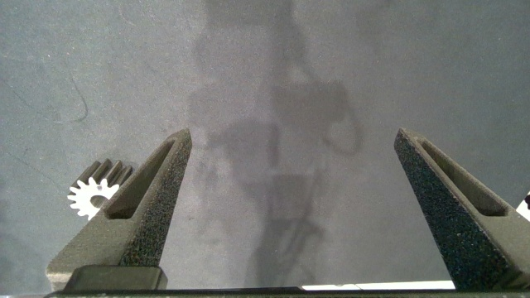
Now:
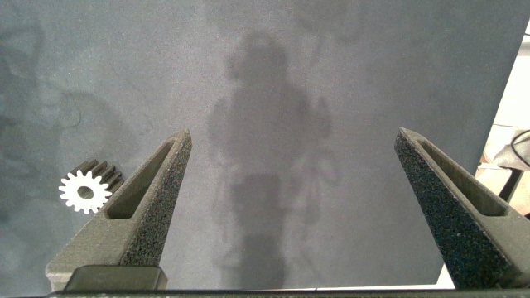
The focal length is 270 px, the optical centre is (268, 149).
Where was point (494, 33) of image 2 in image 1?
out of view
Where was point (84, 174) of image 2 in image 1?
[98, 180]
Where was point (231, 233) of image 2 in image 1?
[262, 235]
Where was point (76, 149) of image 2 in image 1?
[84, 147]
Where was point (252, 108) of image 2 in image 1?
[300, 102]
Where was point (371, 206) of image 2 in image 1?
[417, 209]
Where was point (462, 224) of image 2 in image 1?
on the gripper
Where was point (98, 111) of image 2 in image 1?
[110, 103]
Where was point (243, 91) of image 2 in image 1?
[292, 82]
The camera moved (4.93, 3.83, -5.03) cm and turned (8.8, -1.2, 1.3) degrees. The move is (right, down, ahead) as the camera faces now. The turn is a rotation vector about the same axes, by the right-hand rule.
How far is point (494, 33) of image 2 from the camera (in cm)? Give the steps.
Same point in image 1: out of view, so can't triangulate
Depth ≈ 27.8 cm
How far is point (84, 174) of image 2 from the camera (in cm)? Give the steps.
Same point in image 1: (98, 180)
Lens distortion: small
Corrected for the turn = (98, 180) rotated by (-8.8, 1.2, -1.3) degrees = (102, 226)
Parallax in y = 226 - 174 = 52 px
Pixels from centre = 226 - 149 = 77 px
Depth = (focal length · move down - pixels from centre · move ahead) / parallax = (270 · 3.83 - 77 · (-5.03)) / 52 = (1034.1 - (-387.31)) / 52 = 1421.41 / 52 = 27.3 cm
